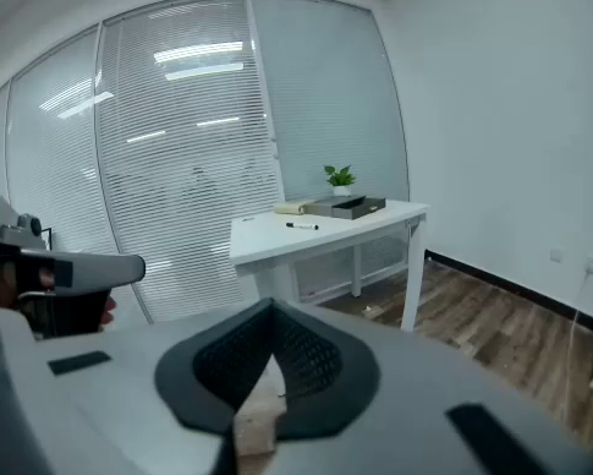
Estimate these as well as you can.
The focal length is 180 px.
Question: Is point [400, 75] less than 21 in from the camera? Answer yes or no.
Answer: no

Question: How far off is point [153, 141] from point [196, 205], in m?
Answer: around 0.447 m

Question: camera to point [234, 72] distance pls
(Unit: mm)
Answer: around 785 mm

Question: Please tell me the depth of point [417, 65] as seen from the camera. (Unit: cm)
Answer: around 92.2 cm

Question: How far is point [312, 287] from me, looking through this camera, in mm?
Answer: around 1327 mm

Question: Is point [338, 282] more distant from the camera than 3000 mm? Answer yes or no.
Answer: no

